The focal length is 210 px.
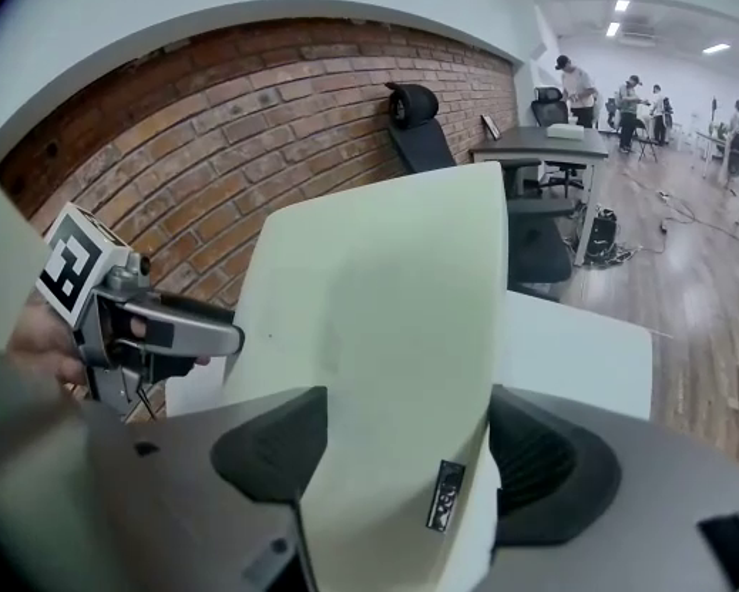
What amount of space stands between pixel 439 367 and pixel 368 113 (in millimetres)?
890

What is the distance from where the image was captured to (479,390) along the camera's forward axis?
0.222 ft

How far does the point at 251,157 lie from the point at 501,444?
2.322 feet

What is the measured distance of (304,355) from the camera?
4.41 inches

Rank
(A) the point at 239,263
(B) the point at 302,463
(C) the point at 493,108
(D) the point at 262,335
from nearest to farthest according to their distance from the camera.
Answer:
1. (B) the point at 302,463
2. (D) the point at 262,335
3. (A) the point at 239,263
4. (C) the point at 493,108

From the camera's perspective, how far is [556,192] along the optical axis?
5.780ft

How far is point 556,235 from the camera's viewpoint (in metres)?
0.73

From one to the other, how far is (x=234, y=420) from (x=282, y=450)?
20 millimetres

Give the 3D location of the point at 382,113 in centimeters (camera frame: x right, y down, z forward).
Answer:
(2.7, -69.9, 67.3)

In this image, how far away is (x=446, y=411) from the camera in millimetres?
73

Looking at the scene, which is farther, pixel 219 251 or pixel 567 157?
pixel 567 157

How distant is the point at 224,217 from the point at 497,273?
0.64 m

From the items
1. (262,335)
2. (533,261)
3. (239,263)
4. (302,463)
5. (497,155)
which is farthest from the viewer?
(497,155)

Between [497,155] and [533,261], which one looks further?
[497,155]

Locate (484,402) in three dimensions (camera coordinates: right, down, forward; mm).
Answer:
(40, 39, 67)

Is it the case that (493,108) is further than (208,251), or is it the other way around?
(493,108)

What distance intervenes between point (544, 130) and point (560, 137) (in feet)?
1.47

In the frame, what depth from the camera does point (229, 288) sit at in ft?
1.88

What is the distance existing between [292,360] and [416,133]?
854mm

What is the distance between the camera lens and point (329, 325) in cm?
10.5

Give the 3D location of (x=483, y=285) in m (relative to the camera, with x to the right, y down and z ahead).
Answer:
(0.042, -0.004, 0.074)

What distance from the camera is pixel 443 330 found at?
7.8 centimetres

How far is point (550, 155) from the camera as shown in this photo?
2.496 ft
